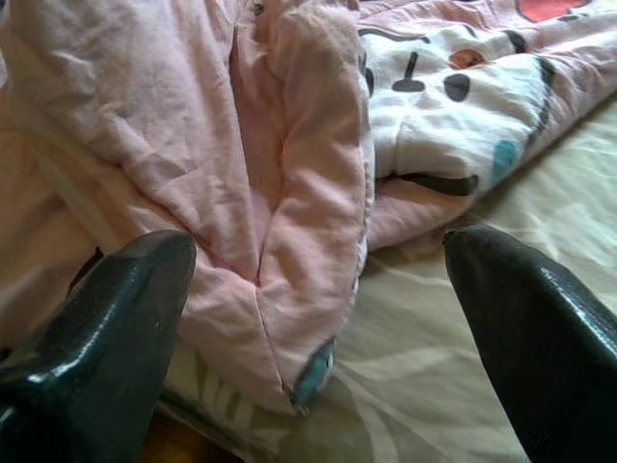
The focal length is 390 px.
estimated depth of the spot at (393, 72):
255 millimeters
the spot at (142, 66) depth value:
182 millimeters
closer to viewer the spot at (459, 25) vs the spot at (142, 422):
the spot at (142, 422)
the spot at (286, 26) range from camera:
197 millimeters
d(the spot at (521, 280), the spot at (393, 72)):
217 millimeters
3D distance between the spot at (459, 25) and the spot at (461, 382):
248 millimeters
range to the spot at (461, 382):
190 millimeters
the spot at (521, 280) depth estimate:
71 millimeters
